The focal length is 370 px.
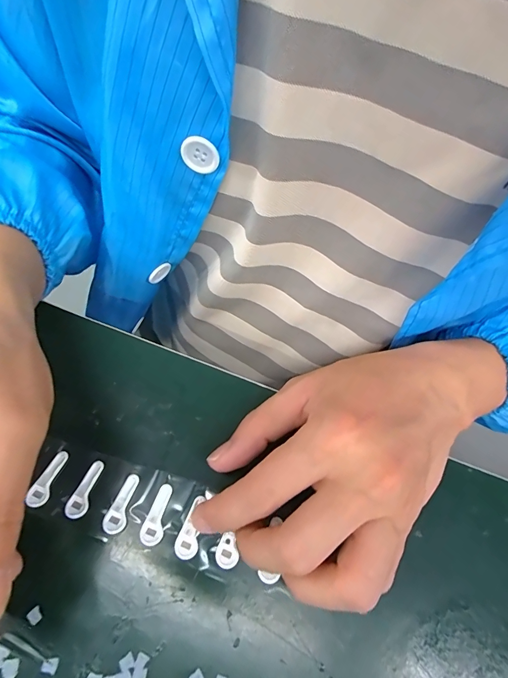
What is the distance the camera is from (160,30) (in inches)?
5.99

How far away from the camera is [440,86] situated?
0.466 ft

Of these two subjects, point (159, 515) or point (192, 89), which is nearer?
point (192, 89)

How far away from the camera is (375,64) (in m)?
0.144

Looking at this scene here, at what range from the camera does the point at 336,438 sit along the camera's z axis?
153 millimetres

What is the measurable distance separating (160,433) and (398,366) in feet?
0.447

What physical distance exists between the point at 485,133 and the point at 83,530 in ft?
0.828

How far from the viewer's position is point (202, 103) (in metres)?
0.171

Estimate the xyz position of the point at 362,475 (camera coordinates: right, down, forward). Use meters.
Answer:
(0.044, 0.055, 0.149)

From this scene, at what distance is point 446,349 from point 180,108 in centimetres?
18.9

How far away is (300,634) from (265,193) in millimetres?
214

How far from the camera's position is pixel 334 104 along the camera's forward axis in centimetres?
15.6

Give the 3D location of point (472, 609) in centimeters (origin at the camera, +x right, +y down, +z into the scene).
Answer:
(10.4, 12.9, 17.7)

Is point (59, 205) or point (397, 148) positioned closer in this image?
point (397, 148)

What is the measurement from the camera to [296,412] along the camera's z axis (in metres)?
0.194

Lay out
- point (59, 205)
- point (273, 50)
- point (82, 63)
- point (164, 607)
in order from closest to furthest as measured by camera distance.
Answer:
point (273, 50)
point (164, 607)
point (82, 63)
point (59, 205)

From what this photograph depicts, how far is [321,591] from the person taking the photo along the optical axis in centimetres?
14.3

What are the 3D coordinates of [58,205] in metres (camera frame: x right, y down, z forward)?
(-0.127, -0.086, 0.237)

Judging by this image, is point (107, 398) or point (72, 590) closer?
point (72, 590)

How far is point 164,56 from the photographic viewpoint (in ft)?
0.520

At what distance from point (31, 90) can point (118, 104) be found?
0.097 m

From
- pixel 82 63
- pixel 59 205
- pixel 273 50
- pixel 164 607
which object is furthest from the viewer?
pixel 59 205
